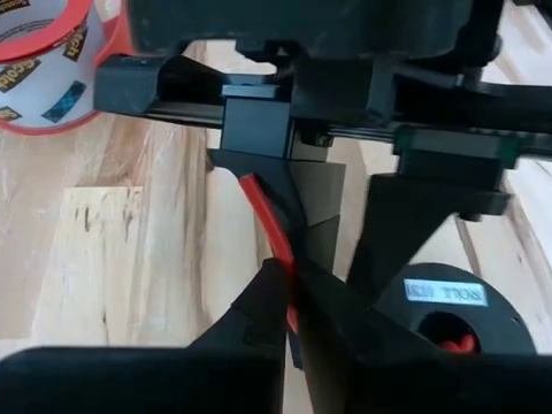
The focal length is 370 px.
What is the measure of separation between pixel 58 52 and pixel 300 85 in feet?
0.51

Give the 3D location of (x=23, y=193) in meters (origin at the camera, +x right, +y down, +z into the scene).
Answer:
(-0.141, -0.007, 0.196)

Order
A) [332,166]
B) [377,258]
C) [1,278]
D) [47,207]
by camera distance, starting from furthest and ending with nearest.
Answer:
[47,207] → [1,278] → [332,166] → [377,258]

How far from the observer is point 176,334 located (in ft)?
0.55

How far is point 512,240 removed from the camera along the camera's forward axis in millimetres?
215

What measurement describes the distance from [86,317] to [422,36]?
17.4cm

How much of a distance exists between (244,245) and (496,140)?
0.13 meters

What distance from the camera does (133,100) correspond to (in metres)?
0.12

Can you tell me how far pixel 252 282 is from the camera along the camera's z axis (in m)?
0.08

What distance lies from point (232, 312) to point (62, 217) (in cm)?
16.4

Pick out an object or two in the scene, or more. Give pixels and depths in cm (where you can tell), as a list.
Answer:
- red cord (273, 236)
- red-rimmed tape roll (18, 58): 17.4 cm

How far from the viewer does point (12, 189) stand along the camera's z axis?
19.7 cm

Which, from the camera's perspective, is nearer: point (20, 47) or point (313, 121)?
point (313, 121)

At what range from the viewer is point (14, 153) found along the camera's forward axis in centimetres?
20.9

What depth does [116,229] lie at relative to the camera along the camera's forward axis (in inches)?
7.55

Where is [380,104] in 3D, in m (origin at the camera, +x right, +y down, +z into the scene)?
(0.025, -0.025, 0.094)

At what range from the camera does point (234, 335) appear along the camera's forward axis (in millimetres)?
60

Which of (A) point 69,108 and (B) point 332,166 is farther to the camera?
(A) point 69,108
